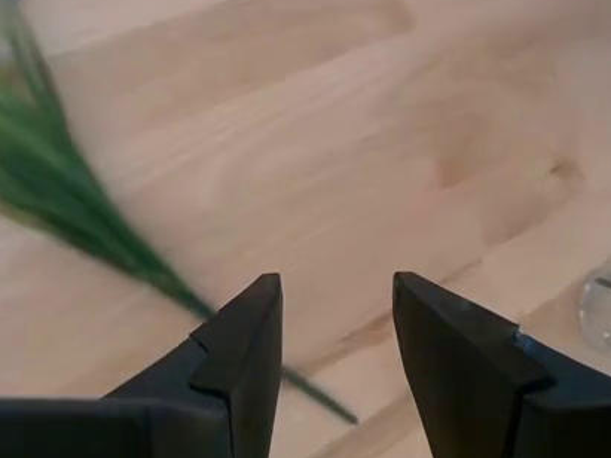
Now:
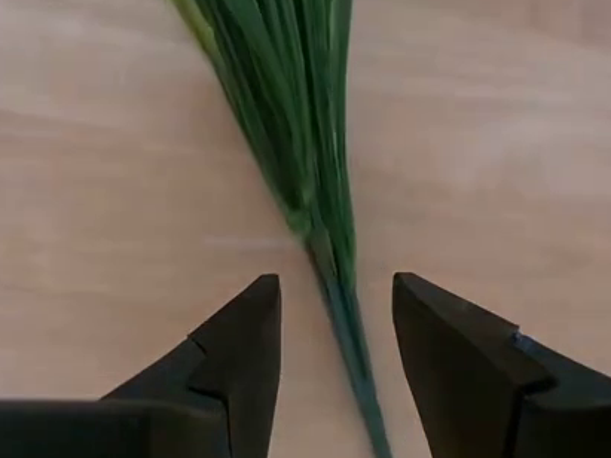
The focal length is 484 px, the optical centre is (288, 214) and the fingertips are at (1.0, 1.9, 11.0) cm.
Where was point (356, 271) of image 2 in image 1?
[185, 279]
